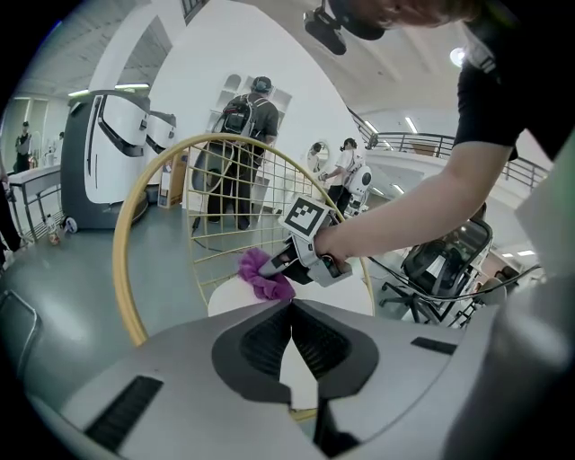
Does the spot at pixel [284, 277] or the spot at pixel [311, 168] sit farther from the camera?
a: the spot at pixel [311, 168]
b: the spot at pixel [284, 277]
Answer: a
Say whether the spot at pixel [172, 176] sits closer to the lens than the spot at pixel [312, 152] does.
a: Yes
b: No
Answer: a
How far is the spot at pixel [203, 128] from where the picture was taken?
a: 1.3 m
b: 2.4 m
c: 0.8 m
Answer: a
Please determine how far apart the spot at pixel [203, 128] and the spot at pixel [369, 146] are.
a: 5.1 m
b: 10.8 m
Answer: a
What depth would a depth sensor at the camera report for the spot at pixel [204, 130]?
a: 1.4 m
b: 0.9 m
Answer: a
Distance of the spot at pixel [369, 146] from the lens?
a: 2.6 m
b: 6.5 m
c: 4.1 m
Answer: c
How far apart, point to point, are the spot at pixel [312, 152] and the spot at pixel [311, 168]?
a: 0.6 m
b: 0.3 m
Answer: b
